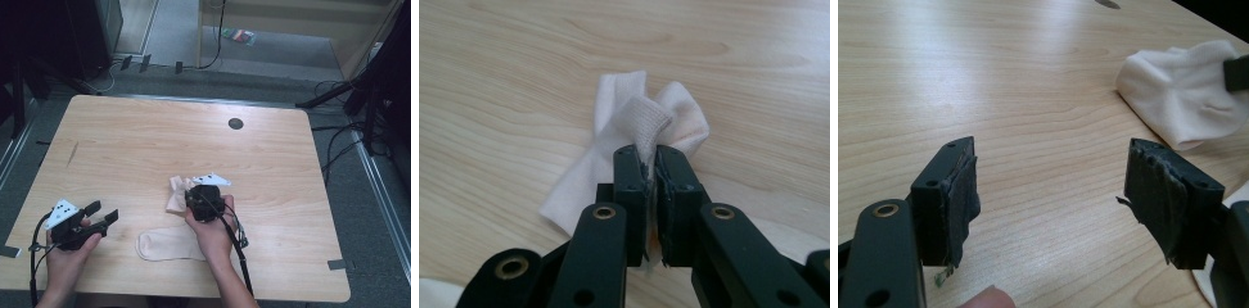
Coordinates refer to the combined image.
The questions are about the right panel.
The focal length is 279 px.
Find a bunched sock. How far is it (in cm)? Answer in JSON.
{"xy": [1185, 90], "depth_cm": 21.1}
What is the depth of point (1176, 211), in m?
0.074
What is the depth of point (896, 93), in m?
0.175
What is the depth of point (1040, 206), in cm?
14.1
